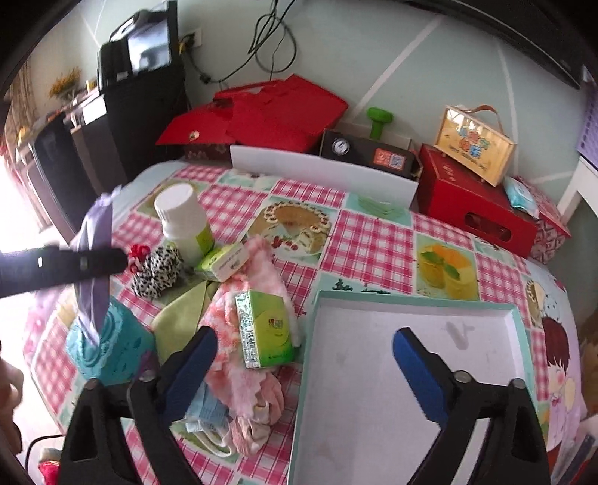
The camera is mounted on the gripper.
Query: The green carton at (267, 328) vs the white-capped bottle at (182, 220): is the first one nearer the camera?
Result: yes
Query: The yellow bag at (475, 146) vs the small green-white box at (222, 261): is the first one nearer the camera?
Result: no
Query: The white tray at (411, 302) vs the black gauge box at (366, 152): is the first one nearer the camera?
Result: yes
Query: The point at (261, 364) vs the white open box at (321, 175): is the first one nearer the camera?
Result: yes
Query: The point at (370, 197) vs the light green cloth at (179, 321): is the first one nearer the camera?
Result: no
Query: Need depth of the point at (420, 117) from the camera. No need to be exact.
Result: 20in
